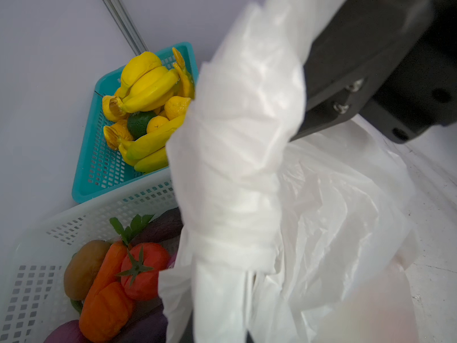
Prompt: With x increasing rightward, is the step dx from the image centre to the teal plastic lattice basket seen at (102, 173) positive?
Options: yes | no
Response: no

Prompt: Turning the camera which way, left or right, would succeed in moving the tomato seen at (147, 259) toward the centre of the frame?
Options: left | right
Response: left

